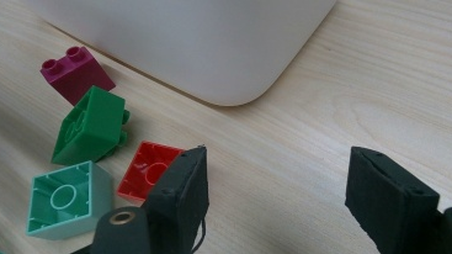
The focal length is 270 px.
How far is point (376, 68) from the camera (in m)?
0.19
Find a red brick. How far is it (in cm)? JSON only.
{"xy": [148, 169], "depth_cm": 13.9}
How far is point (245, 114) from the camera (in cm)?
18.0
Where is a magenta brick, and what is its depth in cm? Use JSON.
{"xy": [76, 74], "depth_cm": 17.4}
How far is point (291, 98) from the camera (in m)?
0.18
